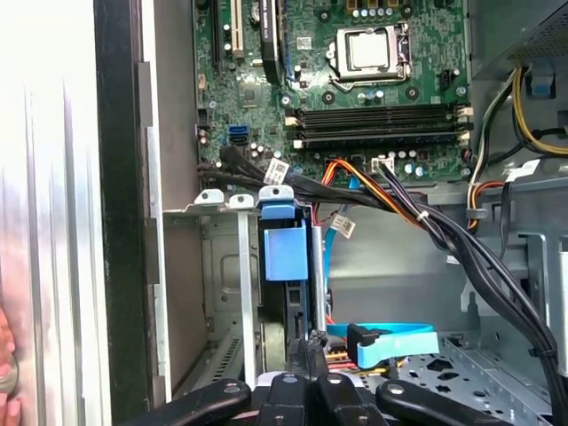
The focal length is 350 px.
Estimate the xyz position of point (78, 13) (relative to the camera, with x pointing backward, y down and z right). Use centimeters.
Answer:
(-34.5, -20.2, -20.4)

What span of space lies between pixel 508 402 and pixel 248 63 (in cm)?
32.4

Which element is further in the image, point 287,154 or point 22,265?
point 22,265

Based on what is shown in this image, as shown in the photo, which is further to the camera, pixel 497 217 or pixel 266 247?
pixel 497 217

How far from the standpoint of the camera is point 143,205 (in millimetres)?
165

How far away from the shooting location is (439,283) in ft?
1.079

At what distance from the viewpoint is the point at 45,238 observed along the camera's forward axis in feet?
1.125

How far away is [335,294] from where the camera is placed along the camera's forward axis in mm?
332

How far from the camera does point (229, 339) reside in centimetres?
31.0

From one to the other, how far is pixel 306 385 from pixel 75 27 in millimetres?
398

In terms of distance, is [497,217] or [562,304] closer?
[562,304]

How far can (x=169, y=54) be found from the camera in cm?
25.5

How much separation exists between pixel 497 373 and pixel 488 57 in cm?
25.5

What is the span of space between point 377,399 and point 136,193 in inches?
5.14

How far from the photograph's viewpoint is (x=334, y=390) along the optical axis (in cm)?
10.5

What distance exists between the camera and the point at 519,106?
0.935 ft

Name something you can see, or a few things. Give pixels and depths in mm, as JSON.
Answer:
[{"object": "disk", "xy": [284, 265], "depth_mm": 177}]

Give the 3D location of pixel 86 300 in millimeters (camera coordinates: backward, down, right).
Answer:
(-343, 82, -195)
